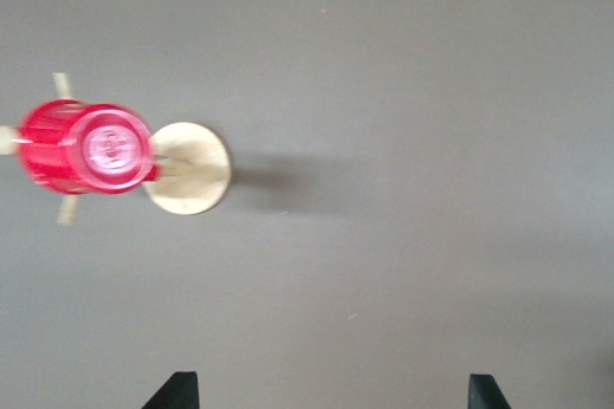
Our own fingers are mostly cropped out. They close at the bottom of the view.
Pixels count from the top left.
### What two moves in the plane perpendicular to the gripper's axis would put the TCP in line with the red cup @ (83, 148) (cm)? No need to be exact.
Left: 18cm, then up: 10cm.

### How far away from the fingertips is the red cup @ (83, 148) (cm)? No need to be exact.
About 27cm.

